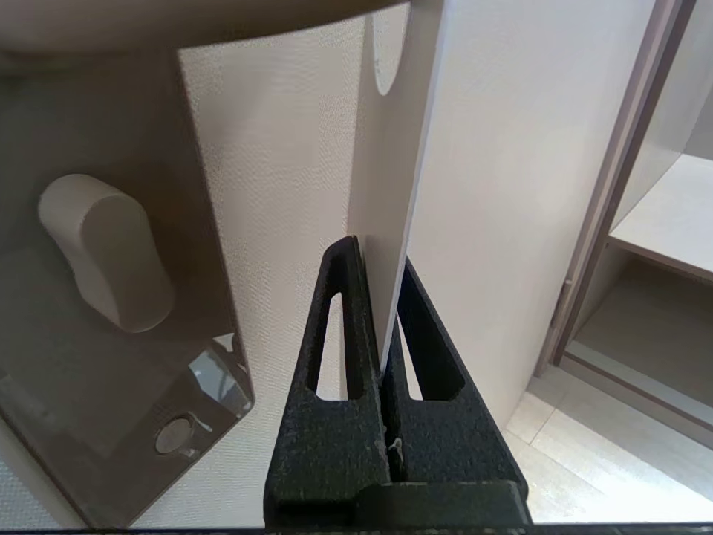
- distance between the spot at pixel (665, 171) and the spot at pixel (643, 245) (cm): 27.6
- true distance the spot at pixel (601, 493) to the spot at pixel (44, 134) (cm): 112.6
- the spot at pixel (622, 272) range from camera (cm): 133.0
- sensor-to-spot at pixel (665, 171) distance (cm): 112.9
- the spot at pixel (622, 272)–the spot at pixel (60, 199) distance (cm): 144.8
